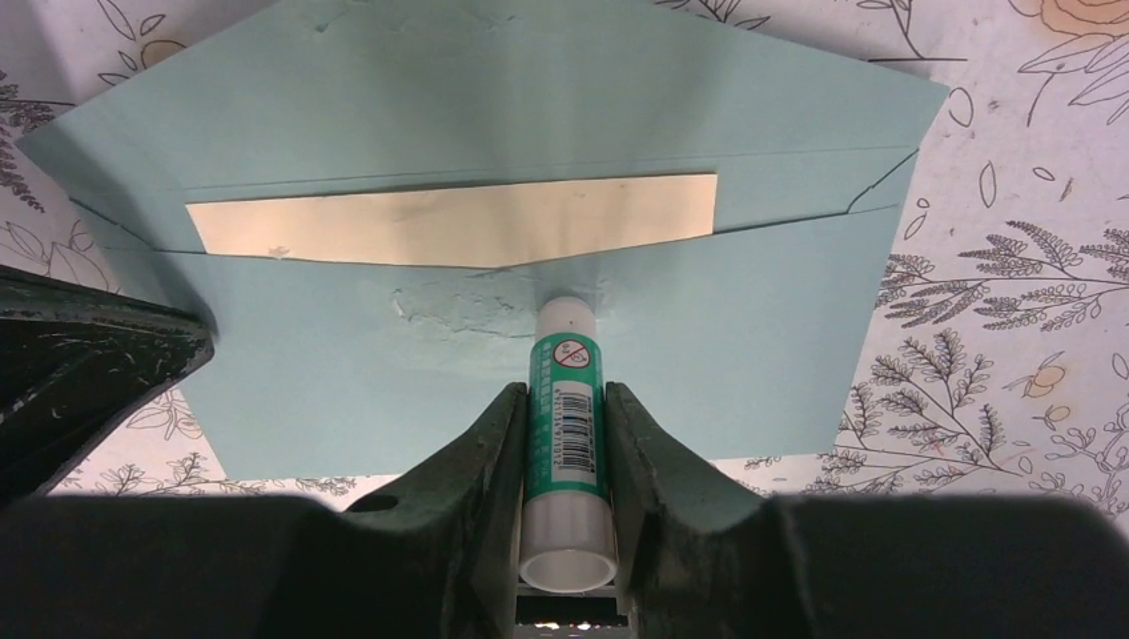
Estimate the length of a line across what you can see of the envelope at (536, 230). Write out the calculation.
Physical size ≈ 22.0 cm
Endpoints: (101, 244), (898, 219)
Apparent size = √((898 − 101)² + (244 − 219)²) = 797 px
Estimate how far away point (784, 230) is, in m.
0.157
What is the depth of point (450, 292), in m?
0.168
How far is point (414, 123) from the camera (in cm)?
14.0
